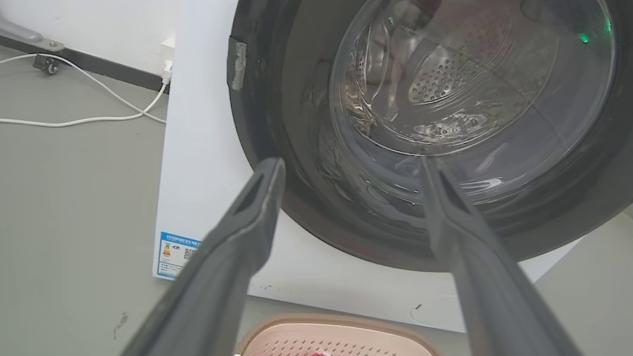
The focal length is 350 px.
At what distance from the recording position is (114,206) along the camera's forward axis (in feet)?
2.394

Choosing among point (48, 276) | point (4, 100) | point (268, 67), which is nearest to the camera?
point (268, 67)

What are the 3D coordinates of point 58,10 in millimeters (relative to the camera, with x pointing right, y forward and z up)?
(-676, 921, 440)

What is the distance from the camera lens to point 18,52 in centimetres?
99.0

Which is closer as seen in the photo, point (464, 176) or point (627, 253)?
point (464, 176)

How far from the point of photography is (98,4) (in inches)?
35.60

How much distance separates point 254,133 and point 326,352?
0.359m

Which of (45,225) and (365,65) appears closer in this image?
(365,65)

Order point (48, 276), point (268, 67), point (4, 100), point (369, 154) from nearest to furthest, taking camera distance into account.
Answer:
point (268, 67) → point (369, 154) → point (48, 276) → point (4, 100)

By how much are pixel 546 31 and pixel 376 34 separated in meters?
0.185

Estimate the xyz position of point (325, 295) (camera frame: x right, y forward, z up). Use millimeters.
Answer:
(17, 619, -201)

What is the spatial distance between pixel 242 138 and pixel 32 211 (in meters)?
0.537

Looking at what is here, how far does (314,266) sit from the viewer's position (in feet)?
1.866

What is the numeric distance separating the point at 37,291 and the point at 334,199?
493mm

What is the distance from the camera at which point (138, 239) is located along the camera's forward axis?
2.263 feet

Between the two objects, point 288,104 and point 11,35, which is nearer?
point 288,104

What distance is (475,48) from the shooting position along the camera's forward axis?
14.48 inches

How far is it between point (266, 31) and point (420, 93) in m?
0.206

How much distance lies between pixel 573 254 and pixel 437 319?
0.671m

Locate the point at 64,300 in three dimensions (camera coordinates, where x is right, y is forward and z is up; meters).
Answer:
(-0.386, 0.582, -0.186)

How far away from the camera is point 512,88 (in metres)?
0.394

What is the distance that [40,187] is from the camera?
0.719m

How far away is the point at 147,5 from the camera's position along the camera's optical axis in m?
0.898
